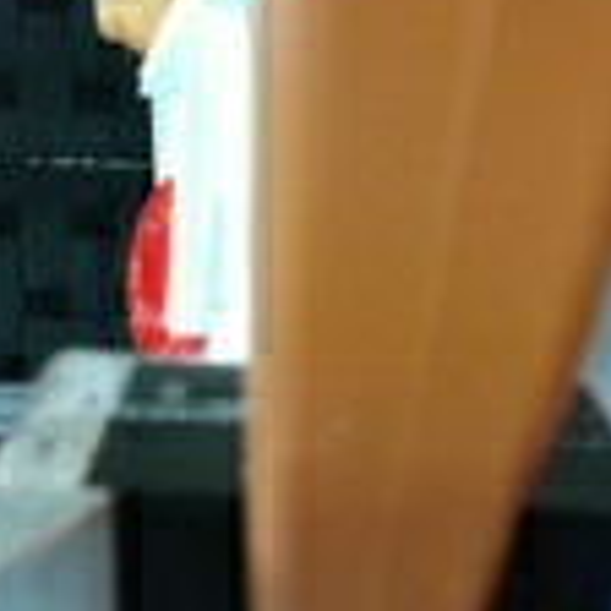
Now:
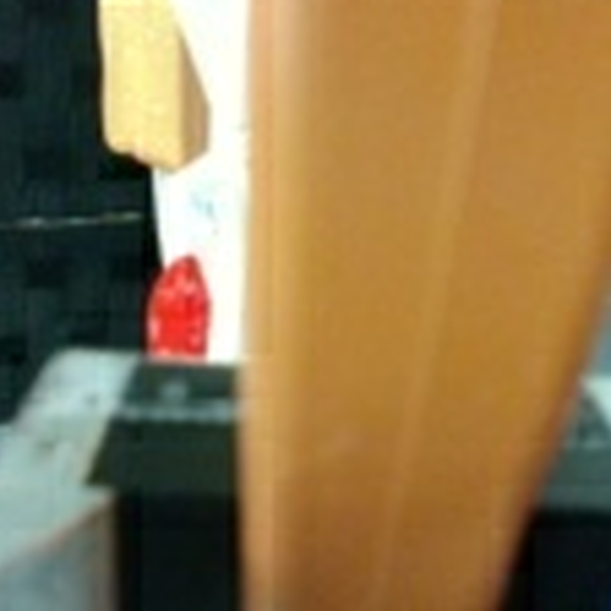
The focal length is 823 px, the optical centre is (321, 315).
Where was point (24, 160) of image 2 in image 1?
[73, 89]
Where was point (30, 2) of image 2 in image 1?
out of view
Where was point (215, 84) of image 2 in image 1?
out of view
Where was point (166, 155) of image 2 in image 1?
[152, 32]
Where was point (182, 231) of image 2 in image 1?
[174, 145]
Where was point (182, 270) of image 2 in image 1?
[166, 194]
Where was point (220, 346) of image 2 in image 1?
[179, 295]
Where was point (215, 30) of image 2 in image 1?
out of view
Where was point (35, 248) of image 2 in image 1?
[82, 191]
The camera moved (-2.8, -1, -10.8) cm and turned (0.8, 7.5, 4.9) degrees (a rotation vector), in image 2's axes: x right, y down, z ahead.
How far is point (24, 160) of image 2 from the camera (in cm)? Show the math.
Match in image 1: (73, 89)
Lens distortion: small
Without the rotation = (73, 89) rotated by (-0.8, -7.5, -4.9) degrees = (-68, 118)
Disparity in x = -68 - 24 = -92 px
Pixels from centre = -68 - 321 = -389 px
Depth = (focal length * move right - pixels from centre * move ahead) / disparity = (823 * (-2.8) - (-389) * (-10.8)) / (-92) = (-2304.4 - 4201.2) / (-92) = -6505.6 / (-92) = 70.7 cm
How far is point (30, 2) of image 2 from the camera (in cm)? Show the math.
Match in image 1: out of view, so can't triangulate
Estimated depth ≈ 63.6 cm
